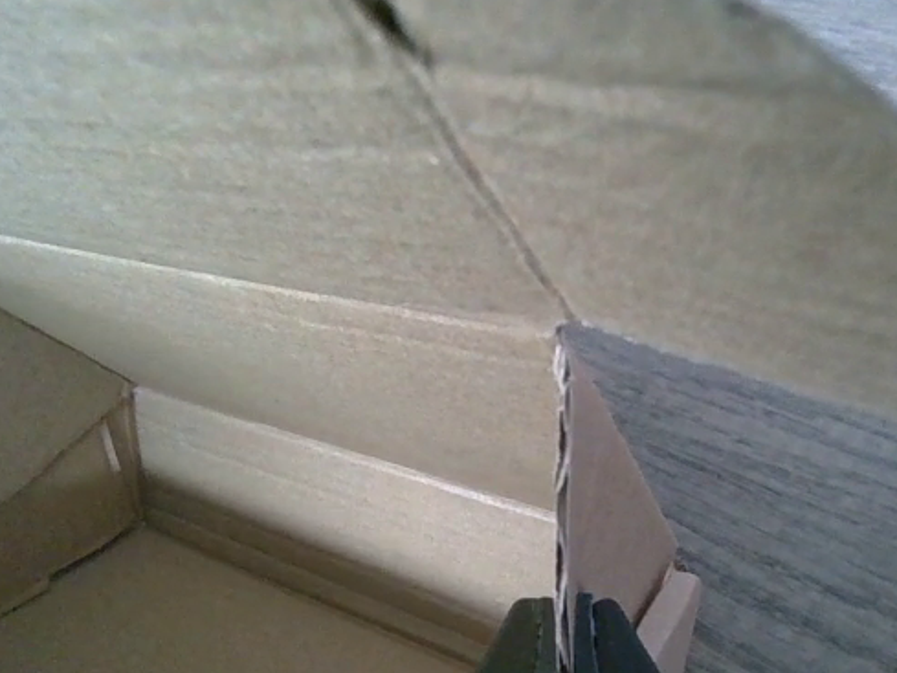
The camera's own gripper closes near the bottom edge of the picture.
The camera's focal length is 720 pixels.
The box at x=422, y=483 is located 3.4 in from the end effector's fingertips.
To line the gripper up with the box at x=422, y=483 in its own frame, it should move 1.3 in left and 0.9 in down.
